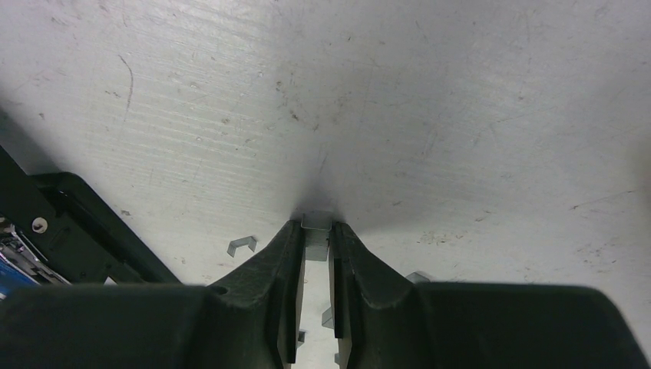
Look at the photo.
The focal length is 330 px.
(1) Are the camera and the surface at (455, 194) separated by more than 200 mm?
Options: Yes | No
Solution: No
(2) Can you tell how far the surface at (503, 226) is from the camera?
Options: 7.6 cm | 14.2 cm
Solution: 14.2 cm
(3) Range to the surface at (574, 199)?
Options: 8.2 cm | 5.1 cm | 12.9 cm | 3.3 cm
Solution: 12.9 cm
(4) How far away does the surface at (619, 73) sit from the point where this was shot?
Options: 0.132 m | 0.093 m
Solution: 0.093 m
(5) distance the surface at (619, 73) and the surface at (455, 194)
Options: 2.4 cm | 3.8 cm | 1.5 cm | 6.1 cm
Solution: 6.1 cm
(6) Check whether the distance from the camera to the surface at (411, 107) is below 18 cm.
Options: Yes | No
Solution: Yes
